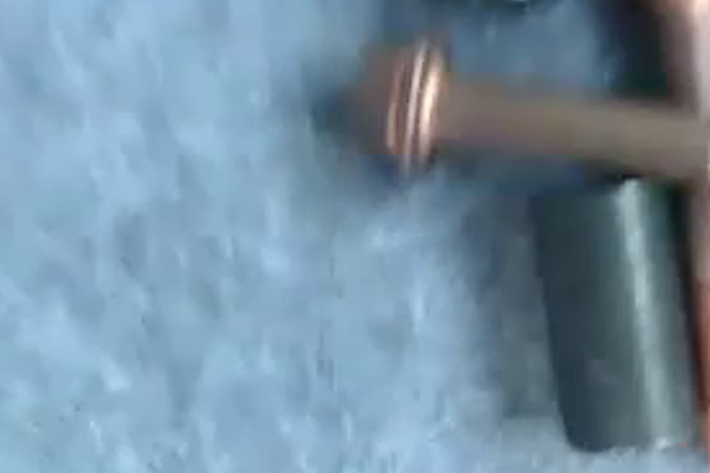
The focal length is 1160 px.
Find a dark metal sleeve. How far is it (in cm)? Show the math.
Location: (605, 235)
Endpoints: (598, 183), (635, 447)
Span in pixels = √((635 − 598)² + (447 − 183)²) = 267 px
True span ≈ 3.4 cm
Depth = focal length × true span / span in pixels = 1160 × 3.4 / 267 = 14.8 cm
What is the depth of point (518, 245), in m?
0.16
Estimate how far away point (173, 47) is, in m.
0.15
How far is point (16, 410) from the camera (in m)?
0.15
